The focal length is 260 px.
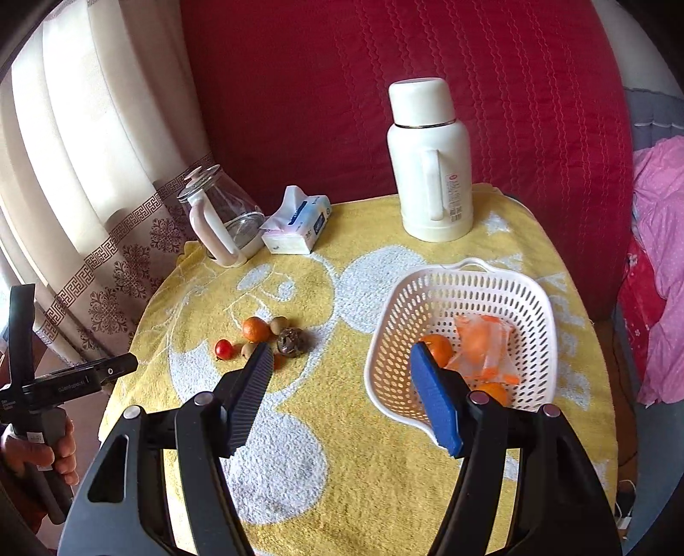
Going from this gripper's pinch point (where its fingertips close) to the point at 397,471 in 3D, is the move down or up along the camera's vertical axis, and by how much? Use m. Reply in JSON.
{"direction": "down", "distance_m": 0.142}

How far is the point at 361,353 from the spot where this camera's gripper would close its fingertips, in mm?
181

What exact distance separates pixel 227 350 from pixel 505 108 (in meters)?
0.969

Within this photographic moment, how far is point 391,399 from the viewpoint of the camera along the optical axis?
0.731 feet

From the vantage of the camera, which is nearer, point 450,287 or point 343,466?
point 343,466

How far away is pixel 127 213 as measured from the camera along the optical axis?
0.637 m

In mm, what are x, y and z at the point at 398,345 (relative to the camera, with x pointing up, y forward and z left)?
(-66, 260, -61)

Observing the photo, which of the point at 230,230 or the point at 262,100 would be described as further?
the point at 262,100

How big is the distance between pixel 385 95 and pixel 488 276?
2.428 feet

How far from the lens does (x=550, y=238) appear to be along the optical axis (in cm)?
70.7

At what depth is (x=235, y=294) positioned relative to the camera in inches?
17.23

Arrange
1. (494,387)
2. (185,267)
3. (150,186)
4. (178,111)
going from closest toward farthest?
1. (494,387)
2. (185,267)
3. (150,186)
4. (178,111)

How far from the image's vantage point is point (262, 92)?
30.50 inches

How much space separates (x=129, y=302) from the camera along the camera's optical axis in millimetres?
618

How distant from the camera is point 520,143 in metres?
0.610

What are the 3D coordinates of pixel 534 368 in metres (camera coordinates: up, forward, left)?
(-0.081, 0.183, -0.180)

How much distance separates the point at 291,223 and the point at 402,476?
0.417 m

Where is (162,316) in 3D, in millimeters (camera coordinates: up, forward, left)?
(-77, 467, 377)

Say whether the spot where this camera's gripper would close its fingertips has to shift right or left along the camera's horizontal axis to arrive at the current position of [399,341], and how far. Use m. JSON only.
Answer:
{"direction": "right", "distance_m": 0.062}

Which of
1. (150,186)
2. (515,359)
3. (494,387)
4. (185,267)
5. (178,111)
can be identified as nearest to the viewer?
(494,387)

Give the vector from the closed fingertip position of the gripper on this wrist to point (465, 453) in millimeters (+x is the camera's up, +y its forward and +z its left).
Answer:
(-15, -70, -36)

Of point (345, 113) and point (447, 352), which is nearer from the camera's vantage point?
point (447, 352)

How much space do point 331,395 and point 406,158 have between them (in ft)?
1.028

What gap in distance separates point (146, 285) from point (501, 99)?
4.280ft

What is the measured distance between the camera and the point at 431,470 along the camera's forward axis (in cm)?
18.6

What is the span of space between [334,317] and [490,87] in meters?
0.842

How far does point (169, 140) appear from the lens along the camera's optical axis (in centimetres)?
72.8
